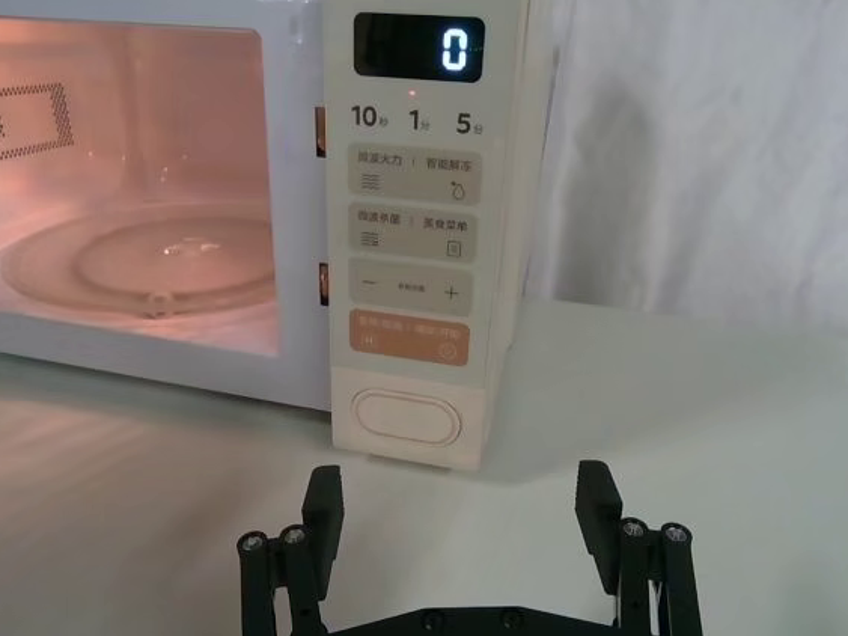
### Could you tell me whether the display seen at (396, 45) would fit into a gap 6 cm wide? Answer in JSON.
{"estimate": true}

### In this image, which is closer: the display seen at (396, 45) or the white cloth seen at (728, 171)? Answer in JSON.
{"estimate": "display"}

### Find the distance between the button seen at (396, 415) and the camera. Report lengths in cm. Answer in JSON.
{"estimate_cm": 30.5}

